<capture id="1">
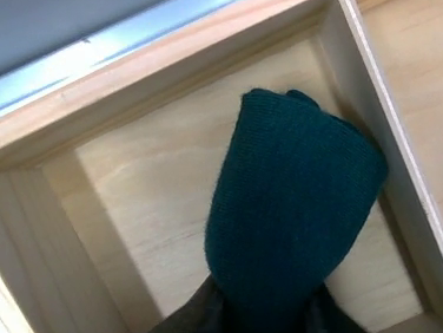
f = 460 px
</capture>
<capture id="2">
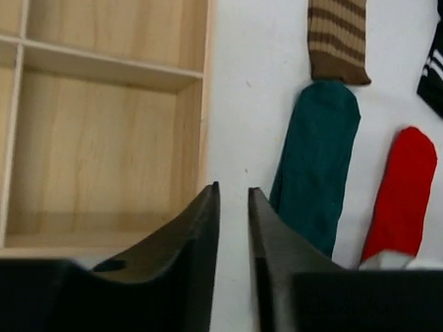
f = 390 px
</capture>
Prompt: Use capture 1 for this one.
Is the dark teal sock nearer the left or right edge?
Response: Right

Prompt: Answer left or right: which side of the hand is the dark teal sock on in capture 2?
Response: Right

